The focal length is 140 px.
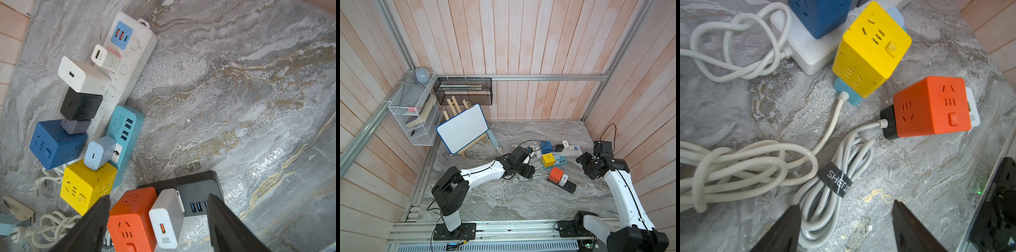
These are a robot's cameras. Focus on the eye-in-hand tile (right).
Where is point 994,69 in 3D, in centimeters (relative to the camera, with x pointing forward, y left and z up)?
(36.9, -37.5, 13.4)

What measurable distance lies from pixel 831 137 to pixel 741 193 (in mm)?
116

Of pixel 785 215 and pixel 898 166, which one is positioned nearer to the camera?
pixel 785 215

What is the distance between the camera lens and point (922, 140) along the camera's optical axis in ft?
0.825

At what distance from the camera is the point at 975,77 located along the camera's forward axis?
1.109ft

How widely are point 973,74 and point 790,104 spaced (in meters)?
0.413

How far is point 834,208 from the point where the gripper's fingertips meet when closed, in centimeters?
7.1

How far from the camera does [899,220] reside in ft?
0.265

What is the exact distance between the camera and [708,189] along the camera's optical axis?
0.438 ft

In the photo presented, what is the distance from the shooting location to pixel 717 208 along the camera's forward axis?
0.149 metres

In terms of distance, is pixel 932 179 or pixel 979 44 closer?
pixel 932 179

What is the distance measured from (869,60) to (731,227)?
8.64 inches

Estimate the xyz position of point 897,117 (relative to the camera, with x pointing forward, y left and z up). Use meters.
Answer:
(0.195, -0.068, 0.010)

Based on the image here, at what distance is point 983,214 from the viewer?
25.5 centimetres

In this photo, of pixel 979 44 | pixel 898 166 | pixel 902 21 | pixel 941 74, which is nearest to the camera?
pixel 902 21

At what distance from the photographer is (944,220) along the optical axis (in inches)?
9.24

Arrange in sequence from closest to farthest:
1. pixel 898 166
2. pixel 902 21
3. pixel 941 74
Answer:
1. pixel 902 21
2. pixel 898 166
3. pixel 941 74

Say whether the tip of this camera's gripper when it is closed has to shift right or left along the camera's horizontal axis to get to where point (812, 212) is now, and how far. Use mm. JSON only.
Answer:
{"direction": "left", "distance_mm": 41}

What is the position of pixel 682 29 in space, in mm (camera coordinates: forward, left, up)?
(172, 202, 111)

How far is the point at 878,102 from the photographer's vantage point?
0.783 ft

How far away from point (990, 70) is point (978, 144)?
0.644 feet

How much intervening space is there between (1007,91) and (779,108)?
53.6 centimetres

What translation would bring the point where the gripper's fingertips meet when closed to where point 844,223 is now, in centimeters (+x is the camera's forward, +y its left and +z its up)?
(9.1, 0.5, -6.8)

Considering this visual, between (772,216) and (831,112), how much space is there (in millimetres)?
142

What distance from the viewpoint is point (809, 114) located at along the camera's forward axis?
0.199 metres

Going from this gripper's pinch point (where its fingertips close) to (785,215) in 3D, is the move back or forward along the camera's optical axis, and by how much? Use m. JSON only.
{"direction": "back", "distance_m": 0.017}
